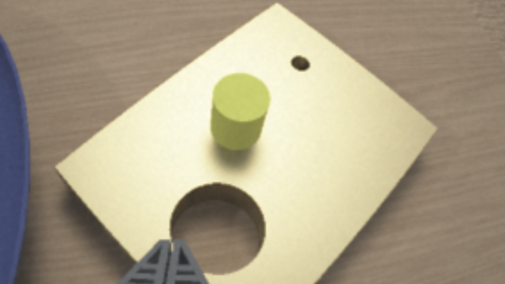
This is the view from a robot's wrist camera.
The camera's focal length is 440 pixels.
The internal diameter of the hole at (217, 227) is 1.4 in.
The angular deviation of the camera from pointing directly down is 29°.
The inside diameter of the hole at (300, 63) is 0.4 in.
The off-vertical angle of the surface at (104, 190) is 90°.
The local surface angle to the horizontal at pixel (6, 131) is 32°.
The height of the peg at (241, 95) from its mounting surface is 0.9 in.
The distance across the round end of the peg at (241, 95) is 0.8 in.
